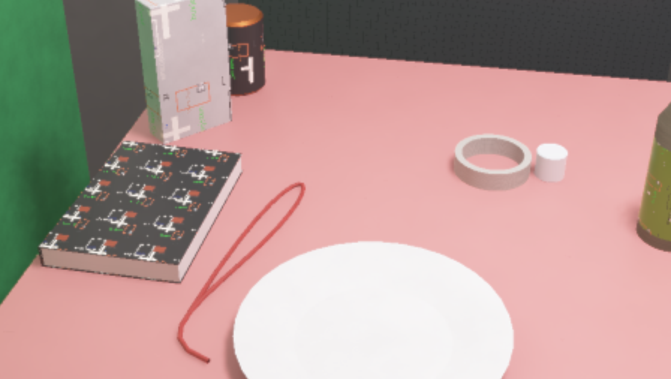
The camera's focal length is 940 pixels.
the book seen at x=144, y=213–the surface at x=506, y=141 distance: 17 in
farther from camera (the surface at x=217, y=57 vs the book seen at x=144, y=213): The surface at x=217, y=57
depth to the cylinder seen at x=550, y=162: 43 in
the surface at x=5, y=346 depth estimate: 35 in
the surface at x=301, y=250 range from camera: 40 in
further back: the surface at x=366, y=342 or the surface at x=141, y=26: The surface at x=141, y=26
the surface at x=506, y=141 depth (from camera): 45 in
